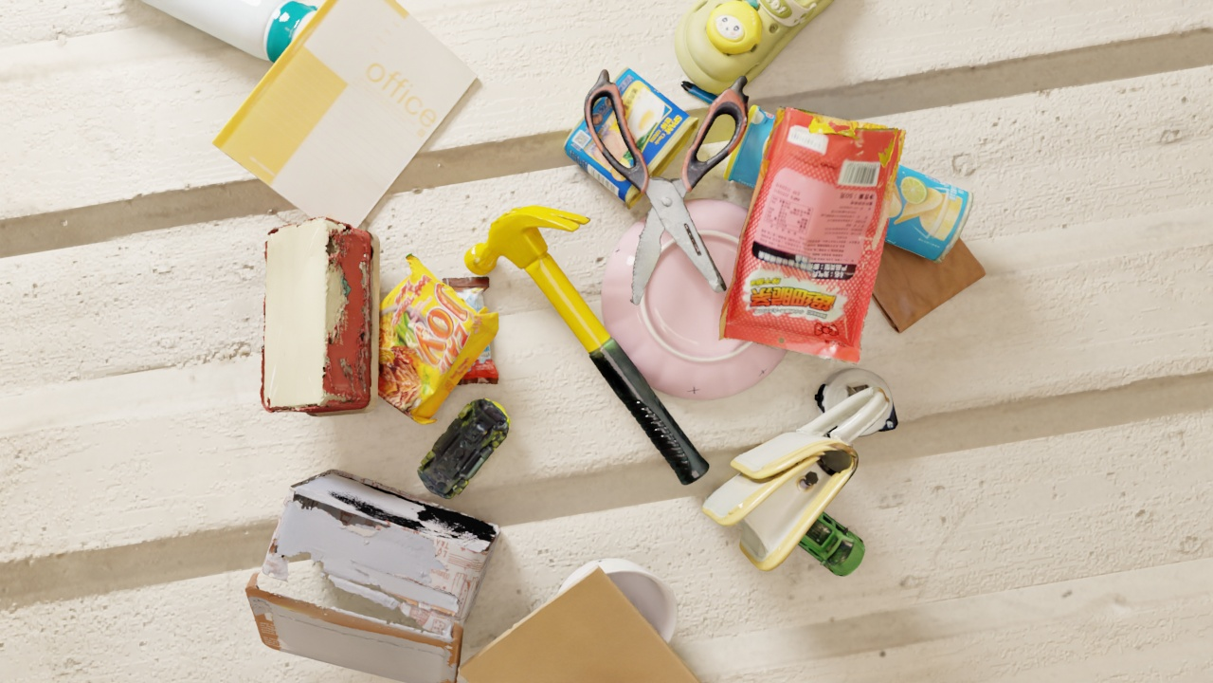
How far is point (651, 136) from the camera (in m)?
0.78
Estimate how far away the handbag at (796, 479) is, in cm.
74.5
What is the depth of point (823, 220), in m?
0.71
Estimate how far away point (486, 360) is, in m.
0.80
